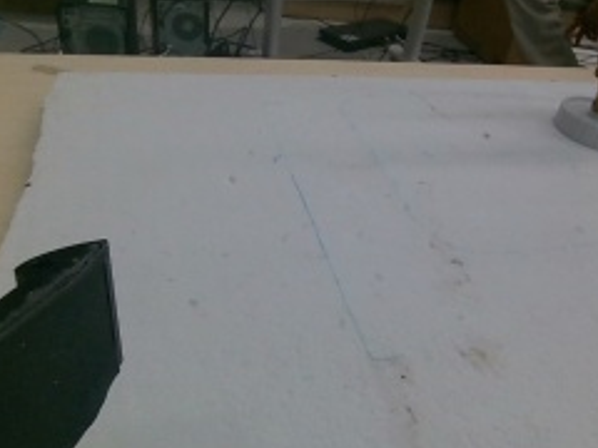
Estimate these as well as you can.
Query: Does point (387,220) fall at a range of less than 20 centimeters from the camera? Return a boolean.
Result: False
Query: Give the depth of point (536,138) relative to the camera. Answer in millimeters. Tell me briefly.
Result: Point (536,138) appears at a camera distance of 365 millimeters.
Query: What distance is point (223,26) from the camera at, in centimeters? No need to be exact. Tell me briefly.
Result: In this image, the depth of point (223,26) is roughly 227 centimeters.
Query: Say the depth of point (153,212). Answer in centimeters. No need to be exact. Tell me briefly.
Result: Point (153,212) appears at a camera distance of 26 centimeters.
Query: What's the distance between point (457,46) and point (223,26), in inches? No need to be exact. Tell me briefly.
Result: Going straight from point (457,46) to point (223,26) covers 42 inches.
